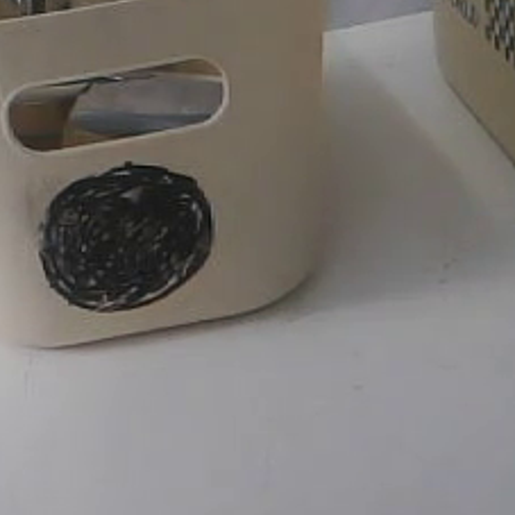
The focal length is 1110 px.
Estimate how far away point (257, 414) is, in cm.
42.2
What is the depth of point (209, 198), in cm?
42.9
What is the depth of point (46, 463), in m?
0.416
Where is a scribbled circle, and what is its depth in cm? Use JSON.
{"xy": [128, 230], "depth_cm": 43.1}
